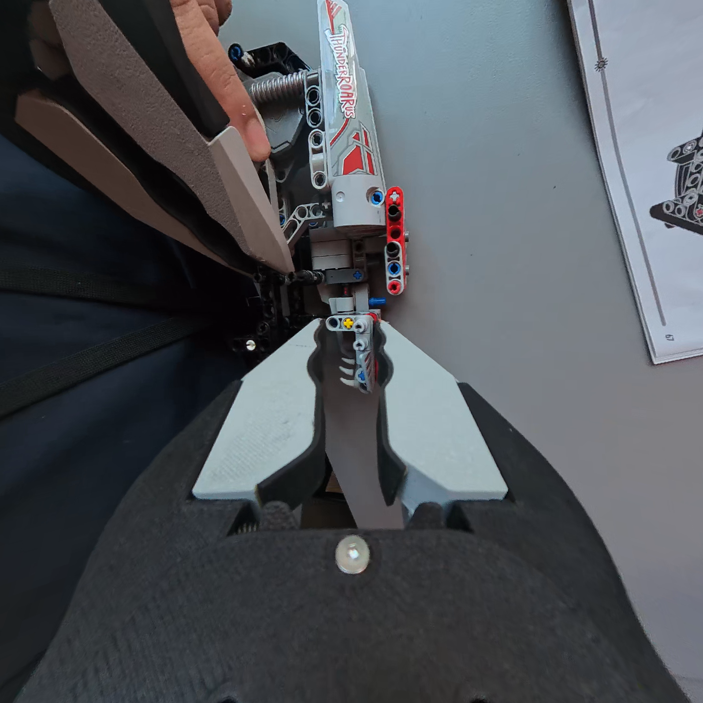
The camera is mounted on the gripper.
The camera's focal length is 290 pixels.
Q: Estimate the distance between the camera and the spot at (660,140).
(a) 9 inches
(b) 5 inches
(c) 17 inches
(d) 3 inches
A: b
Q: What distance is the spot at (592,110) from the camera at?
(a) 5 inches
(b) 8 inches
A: a
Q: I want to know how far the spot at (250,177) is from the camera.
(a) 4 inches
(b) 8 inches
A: a
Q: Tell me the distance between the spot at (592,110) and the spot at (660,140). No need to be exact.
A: 1 inch.
